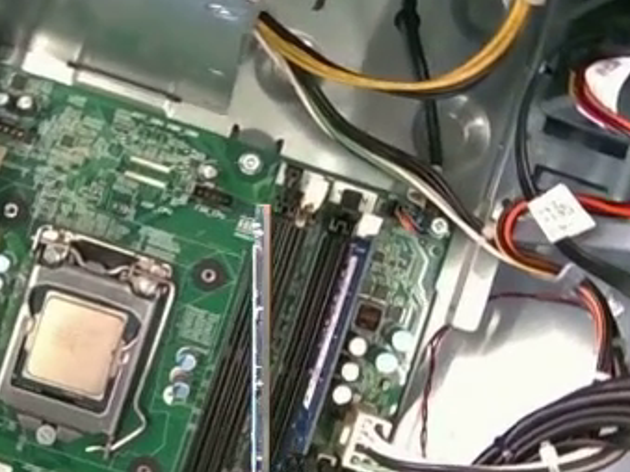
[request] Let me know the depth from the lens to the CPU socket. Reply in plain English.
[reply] About 26.0 cm from the camera.
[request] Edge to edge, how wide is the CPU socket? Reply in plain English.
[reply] That'd be about 4.9 cm.
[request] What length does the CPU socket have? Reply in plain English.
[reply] close to 7.2 cm
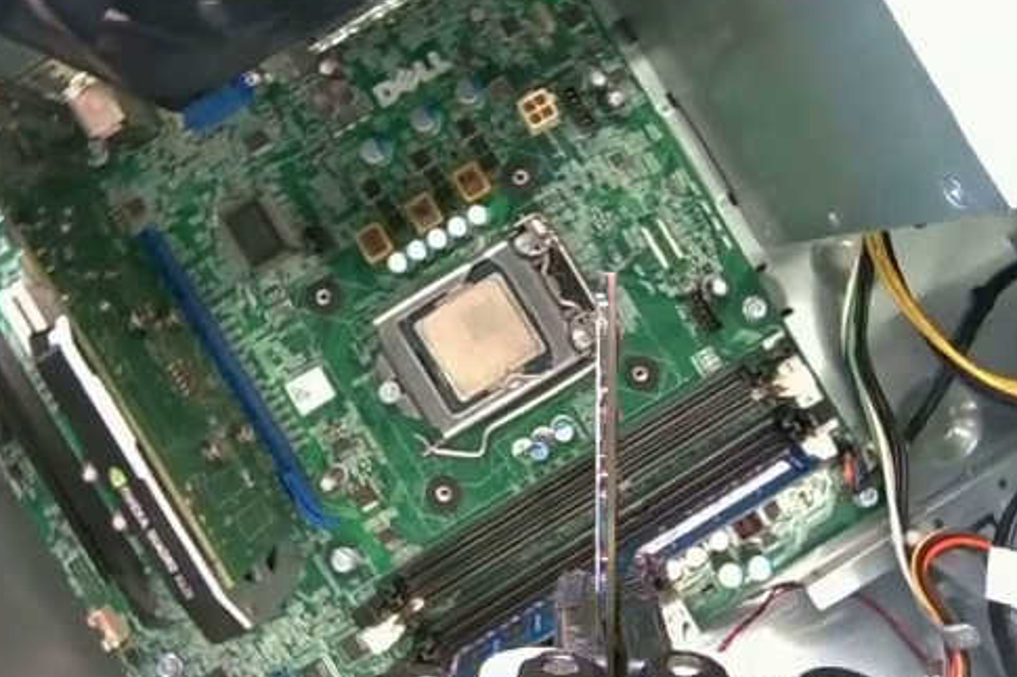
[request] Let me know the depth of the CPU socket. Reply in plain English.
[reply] About 26.6 cm from the camera.
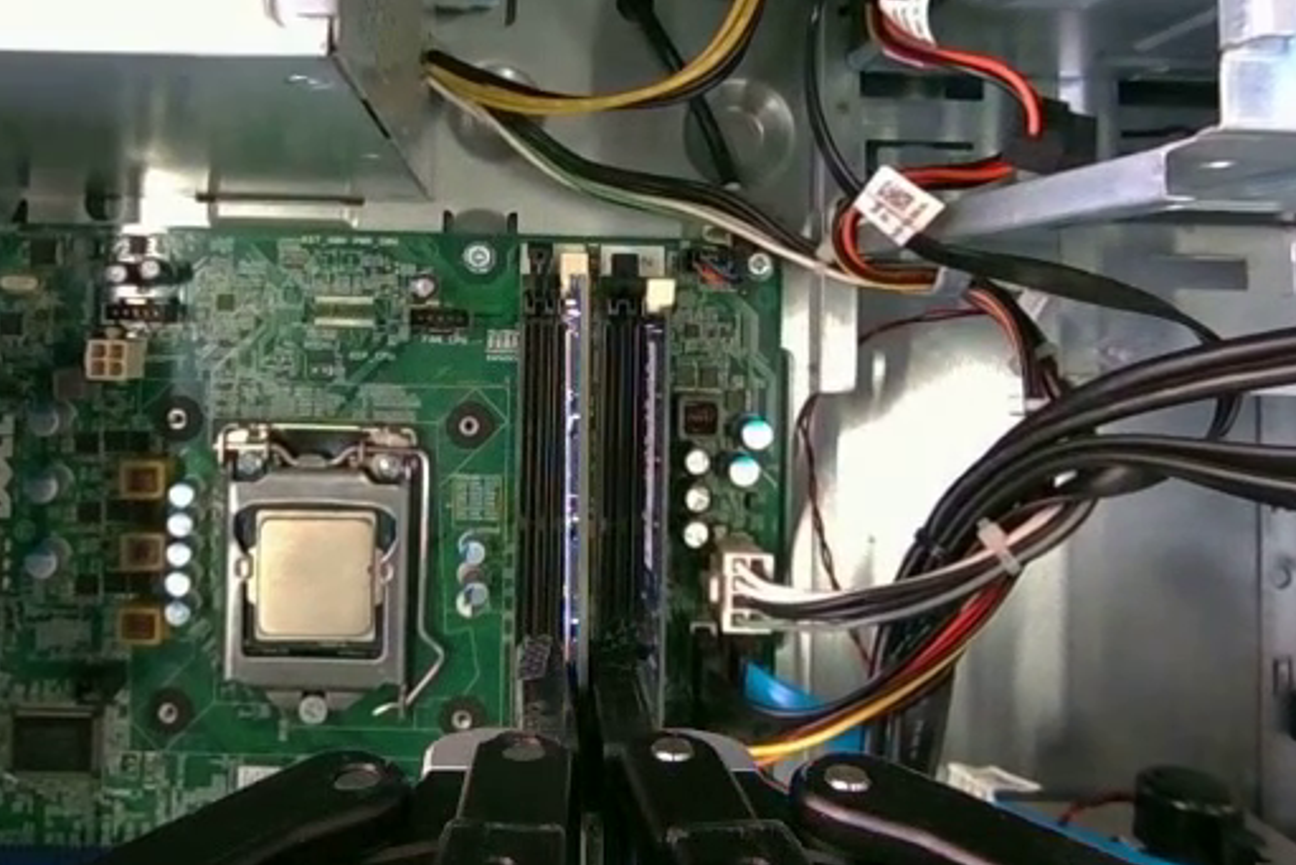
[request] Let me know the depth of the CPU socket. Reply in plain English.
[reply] About 25.3 cm from the camera.
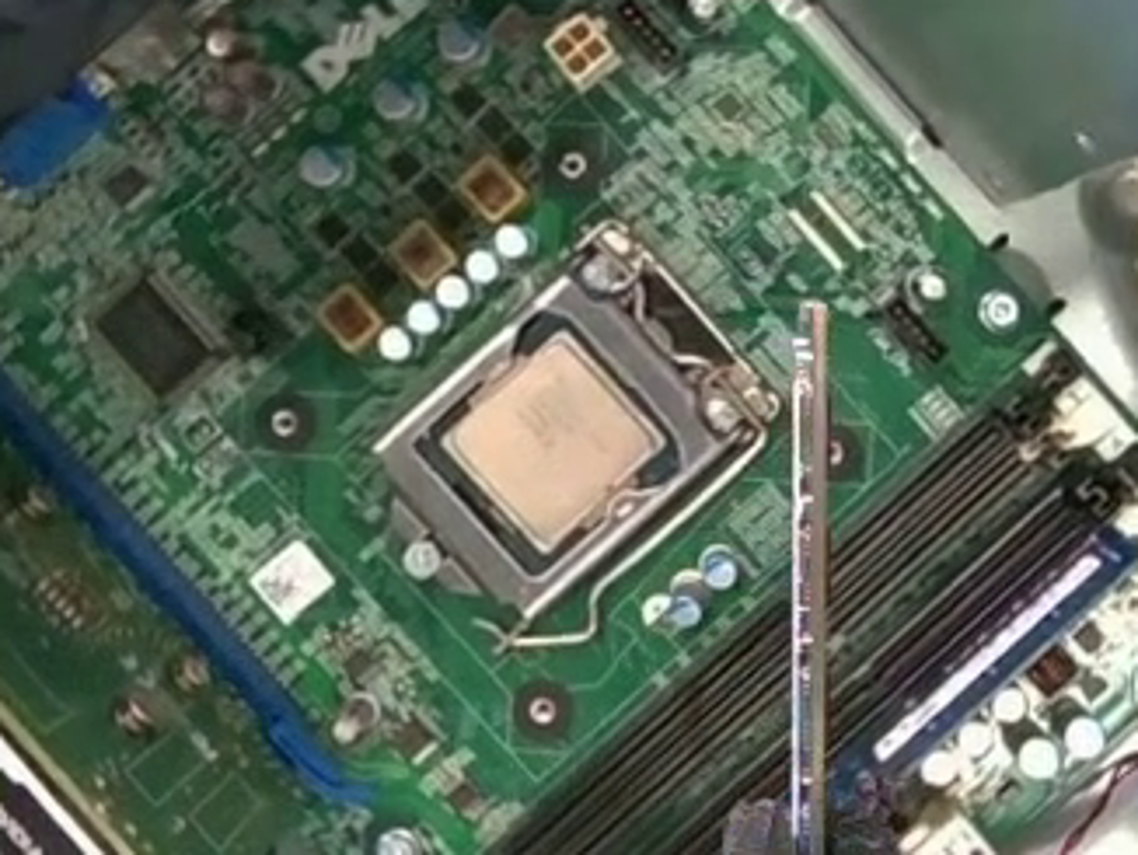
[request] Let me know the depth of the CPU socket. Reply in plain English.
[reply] About 26.4 cm from the camera.
